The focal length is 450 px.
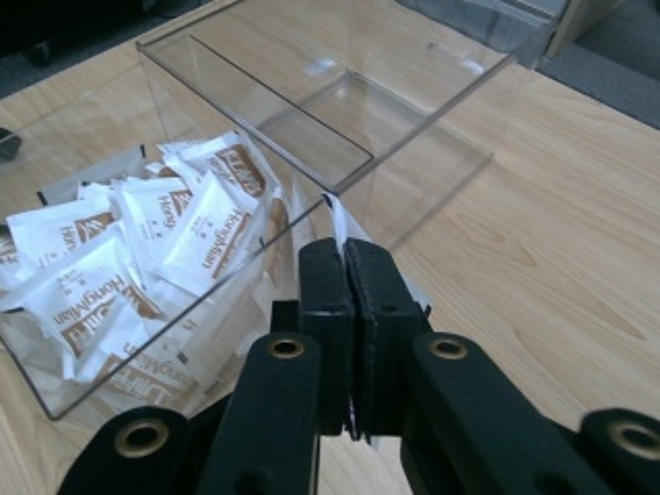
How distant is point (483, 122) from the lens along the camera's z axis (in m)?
0.28

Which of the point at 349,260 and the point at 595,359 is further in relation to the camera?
the point at 595,359

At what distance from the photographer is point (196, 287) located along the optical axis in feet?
0.73

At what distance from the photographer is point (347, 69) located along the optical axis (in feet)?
1.34

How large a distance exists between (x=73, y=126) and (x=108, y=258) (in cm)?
9.3

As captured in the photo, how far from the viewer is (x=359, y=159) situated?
0.674ft

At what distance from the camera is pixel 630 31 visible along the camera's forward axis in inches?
58.21

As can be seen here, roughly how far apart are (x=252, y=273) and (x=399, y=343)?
144 mm

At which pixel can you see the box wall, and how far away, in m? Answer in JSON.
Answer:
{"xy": [359, 155], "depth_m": 0.205}

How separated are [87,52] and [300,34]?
1.26 meters

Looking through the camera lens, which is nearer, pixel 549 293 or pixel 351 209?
pixel 351 209

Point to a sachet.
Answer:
(337, 221)

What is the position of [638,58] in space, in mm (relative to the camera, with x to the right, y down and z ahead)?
(928, -570, 1404)

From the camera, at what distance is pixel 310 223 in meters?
0.20

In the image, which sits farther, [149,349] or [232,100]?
[232,100]

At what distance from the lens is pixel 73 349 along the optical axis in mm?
188

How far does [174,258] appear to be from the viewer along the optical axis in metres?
0.22

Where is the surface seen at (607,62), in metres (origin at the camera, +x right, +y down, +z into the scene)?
(0.829, -0.554, 1.389)

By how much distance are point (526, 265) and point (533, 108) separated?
6.32 inches
